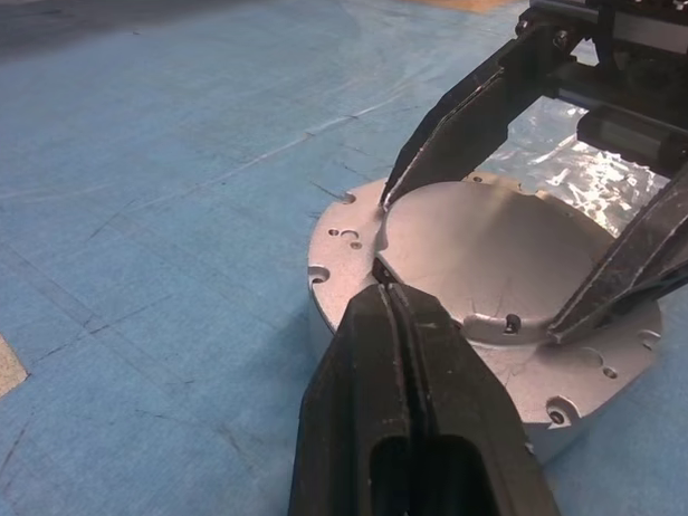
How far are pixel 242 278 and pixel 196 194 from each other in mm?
64

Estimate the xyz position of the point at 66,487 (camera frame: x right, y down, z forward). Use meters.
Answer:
(-0.069, 0.057, 0.107)

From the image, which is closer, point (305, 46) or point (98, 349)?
point (98, 349)

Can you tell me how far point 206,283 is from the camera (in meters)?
0.16

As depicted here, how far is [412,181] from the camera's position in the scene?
129mm

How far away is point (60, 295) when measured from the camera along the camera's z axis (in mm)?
153

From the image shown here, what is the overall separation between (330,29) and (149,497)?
431 millimetres

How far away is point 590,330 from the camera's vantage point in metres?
0.10

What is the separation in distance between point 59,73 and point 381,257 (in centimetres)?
33.1

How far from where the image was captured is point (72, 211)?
19.1cm

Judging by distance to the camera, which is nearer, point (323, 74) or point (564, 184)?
point (564, 184)

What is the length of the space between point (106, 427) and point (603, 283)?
130 millimetres

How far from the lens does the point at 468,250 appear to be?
0.11 metres

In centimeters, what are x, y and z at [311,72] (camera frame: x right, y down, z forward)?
(-2.5, -14.3, 33.7)

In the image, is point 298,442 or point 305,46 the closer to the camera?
point 298,442

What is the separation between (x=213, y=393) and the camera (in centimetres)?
12.7

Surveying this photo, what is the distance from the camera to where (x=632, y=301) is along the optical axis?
0.305 feet

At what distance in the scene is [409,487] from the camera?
0.06 meters

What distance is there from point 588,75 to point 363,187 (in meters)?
0.08

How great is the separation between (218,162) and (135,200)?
1.87 inches

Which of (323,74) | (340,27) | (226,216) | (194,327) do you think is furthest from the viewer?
(340,27)

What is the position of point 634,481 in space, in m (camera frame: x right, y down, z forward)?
(0.076, 0.058, 0.113)

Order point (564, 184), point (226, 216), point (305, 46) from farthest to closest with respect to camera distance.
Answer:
1. point (305, 46)
2. point (564, 184)
3. point (226, 216)
